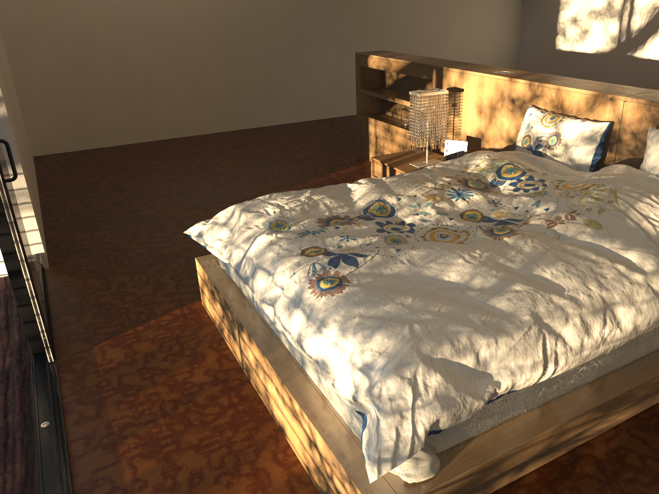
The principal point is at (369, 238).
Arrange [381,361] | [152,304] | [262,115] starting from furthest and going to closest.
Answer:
1. [262,115]
2. [152,304]
3. [381,361]

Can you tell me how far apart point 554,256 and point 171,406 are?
1.58 m

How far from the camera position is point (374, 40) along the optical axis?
7.23m

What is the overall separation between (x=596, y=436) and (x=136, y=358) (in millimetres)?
1935

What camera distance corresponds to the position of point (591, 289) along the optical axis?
1884 mm

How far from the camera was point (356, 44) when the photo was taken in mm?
7128

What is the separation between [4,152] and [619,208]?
2.75m

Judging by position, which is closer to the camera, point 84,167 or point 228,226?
point 228,226

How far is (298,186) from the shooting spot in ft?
15.6

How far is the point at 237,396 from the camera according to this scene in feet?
7.53

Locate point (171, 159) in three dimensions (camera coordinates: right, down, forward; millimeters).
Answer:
(-1937, -771, 5572)

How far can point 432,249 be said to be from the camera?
212cm

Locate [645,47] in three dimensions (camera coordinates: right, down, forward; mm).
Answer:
(3290, -2267, 6763)

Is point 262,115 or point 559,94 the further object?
point 262,115

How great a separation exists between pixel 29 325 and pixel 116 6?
14.1 ft

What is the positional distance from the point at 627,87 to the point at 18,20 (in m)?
5.32

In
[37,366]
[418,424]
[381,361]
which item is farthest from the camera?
[37,366]

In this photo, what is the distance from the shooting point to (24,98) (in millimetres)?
5556

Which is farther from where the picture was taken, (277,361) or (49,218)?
(49,218)

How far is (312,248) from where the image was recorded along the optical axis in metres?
2.19

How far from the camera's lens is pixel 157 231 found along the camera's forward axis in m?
3.89

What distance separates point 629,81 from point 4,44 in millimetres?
6855

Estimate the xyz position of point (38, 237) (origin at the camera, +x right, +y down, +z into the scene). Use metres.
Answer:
(-1.93, -0.01, 3.31)
